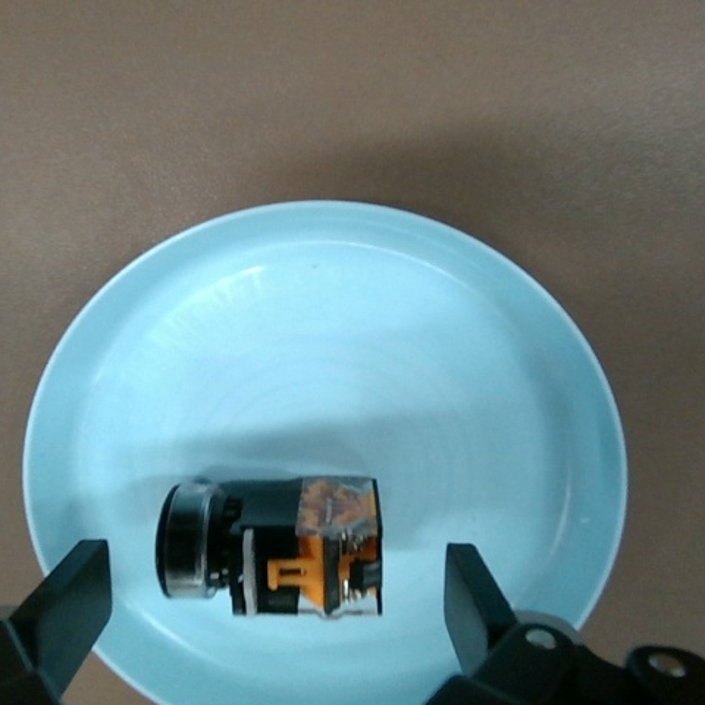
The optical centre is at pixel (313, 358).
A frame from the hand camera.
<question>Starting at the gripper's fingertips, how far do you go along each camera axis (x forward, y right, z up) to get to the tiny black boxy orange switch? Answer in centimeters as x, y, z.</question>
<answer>(-0.2, 0.0, 0.8)</answer>
